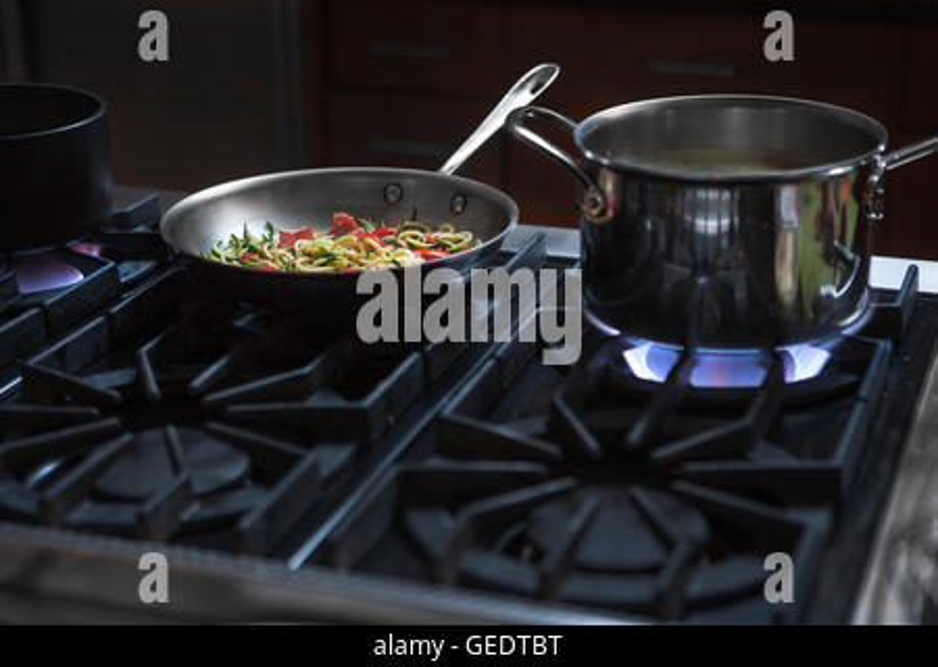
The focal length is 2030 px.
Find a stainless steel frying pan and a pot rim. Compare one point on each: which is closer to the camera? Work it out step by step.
Stainless steel frying pan: at (349, 199), depth ≈ 157.0 cm
Pot rim: at (732, 178), depth ≈ 125.0 cm
Compare the depths: 125.0 < 157.0
Closer to the camera: pot rim
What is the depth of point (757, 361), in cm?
134.3
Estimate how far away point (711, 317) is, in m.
1.298
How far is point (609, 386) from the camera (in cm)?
132.0
